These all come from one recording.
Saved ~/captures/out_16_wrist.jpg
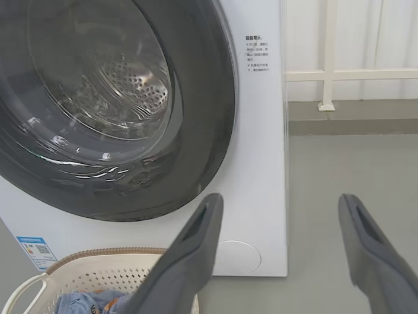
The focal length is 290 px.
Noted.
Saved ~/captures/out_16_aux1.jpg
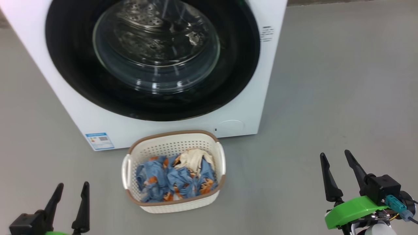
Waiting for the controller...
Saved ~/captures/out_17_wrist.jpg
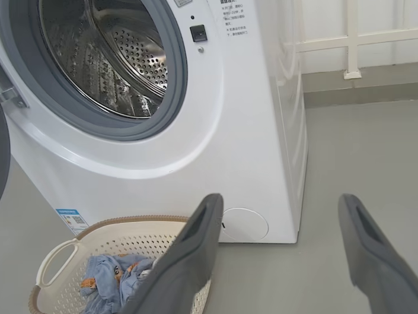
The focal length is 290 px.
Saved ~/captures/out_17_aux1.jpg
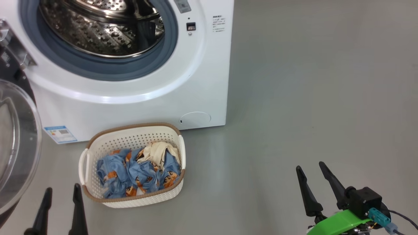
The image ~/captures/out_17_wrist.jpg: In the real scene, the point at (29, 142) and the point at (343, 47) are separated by 1.091 meters, point to point.
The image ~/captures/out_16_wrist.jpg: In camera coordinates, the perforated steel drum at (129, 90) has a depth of 0.503 meters.
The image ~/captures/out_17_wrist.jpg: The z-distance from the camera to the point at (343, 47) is 1.123 meters.
